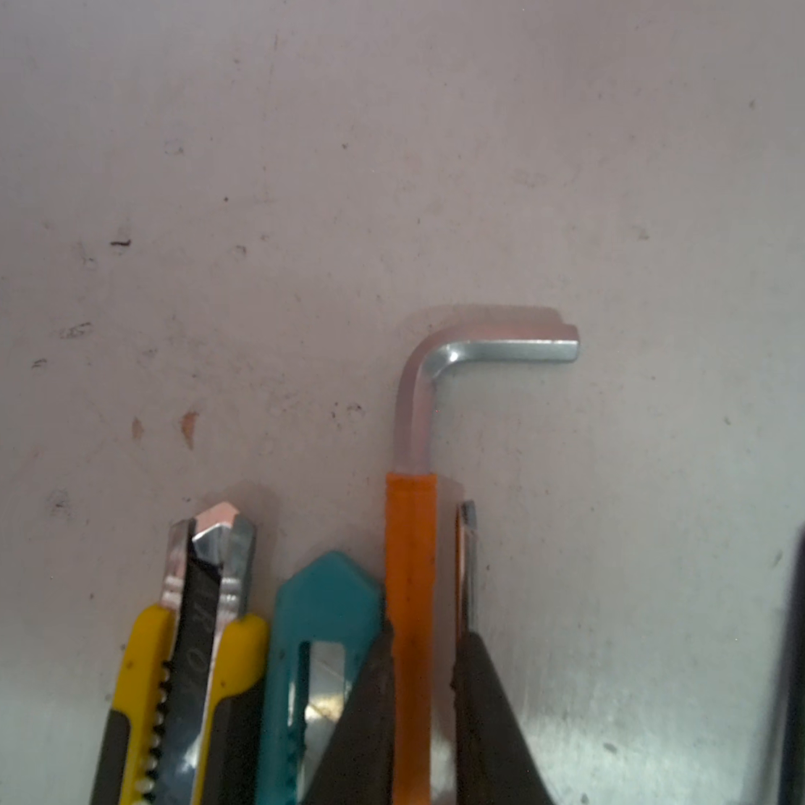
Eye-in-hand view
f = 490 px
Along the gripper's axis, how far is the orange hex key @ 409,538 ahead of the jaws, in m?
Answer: 0.019 m
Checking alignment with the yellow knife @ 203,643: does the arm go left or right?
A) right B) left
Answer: B) left
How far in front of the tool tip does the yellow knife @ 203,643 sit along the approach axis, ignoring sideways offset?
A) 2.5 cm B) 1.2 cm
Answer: B) 1.2 cm
